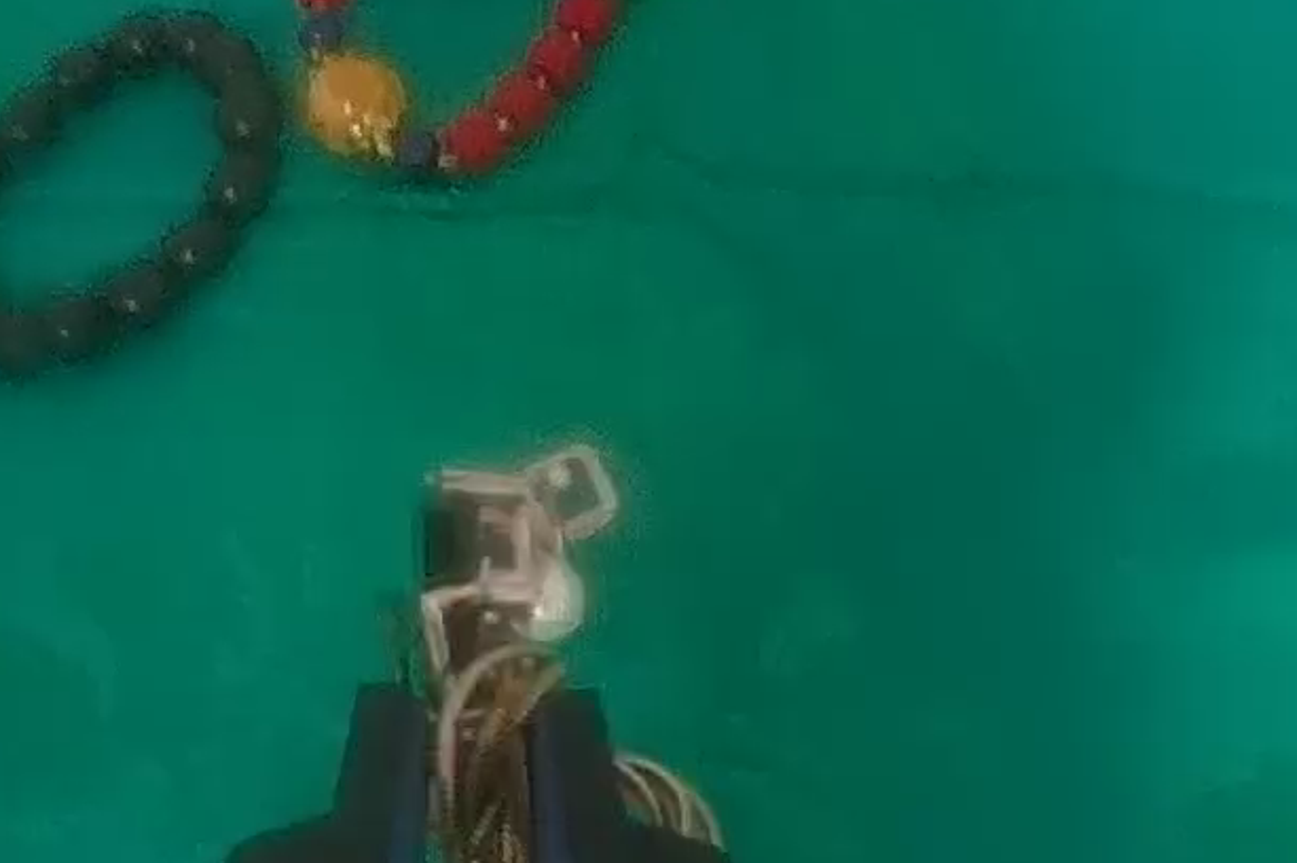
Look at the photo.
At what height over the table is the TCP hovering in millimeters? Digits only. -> 48
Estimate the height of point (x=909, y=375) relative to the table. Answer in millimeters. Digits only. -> 0
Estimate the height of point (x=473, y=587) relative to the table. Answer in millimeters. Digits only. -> 51
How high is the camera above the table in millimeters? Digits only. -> 177
